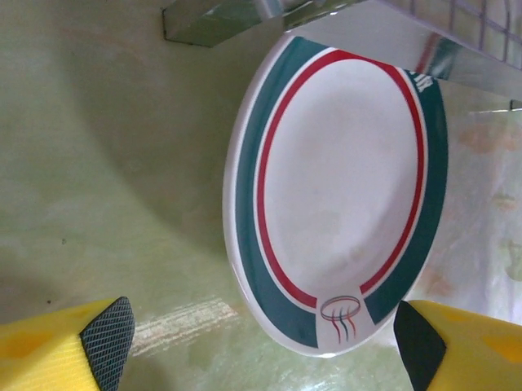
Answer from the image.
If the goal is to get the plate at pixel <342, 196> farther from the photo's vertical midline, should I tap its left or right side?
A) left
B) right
A)
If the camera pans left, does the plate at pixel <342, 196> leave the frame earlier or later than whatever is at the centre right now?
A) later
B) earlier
B)
